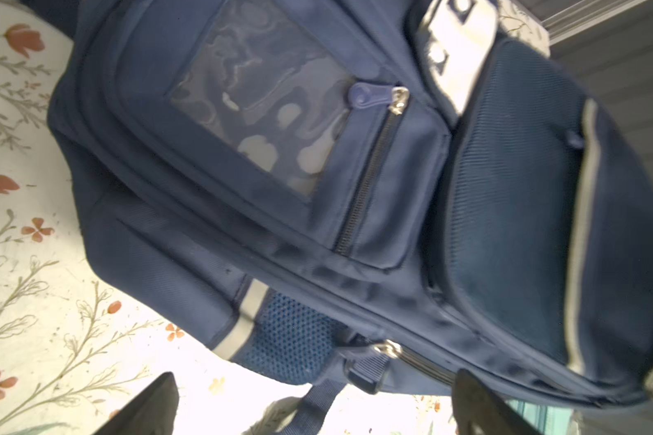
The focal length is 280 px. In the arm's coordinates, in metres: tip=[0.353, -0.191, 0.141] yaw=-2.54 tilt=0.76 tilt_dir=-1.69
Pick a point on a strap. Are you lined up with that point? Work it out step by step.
Strap: pixel (54, 1)
Where the gripper would land if lowered vertically: (240, 335)
Offset right in the image ≈ -0.095 m
Offset up in the image ≈ 0.176 m
Image right, in the arm's axes = (cos(yaw), sin(yaw)) = (cos(-2.54), sin(-2.54)) = (-0.824, -0.566)
Image up, in the arm's axes = (-sin(yaw), cos(yaw)) = (0.566, -0.824)
Move = offset right × image right + offset up × image up = -0.095 × (-0.824, -0.566) + 0.176 × (0.566, -0.824) = (0.178, -0.091) m
New position = tip + move = (0.353, -0.191) + (0.178, -0.091) = (0.531, -0.282) m
Distance to move = √(0.178² + (-0.091)²) = 0.200 m
Lined up (within 0.02 m)? 0.200 ≥ 0.02, so no
